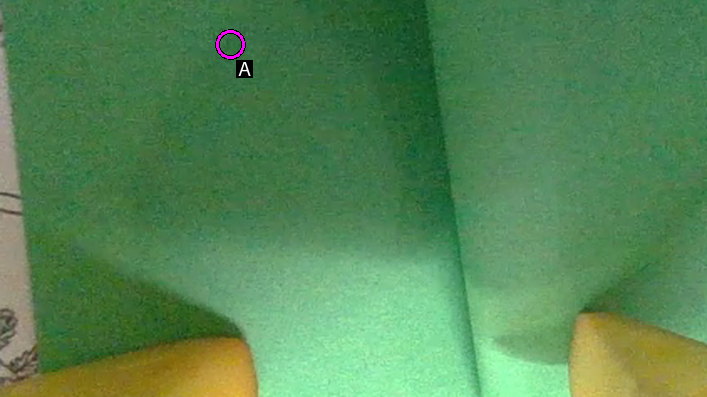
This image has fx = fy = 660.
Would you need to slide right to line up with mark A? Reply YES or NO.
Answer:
NO
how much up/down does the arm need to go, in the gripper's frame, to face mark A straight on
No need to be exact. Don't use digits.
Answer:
forty-seven millimetres up
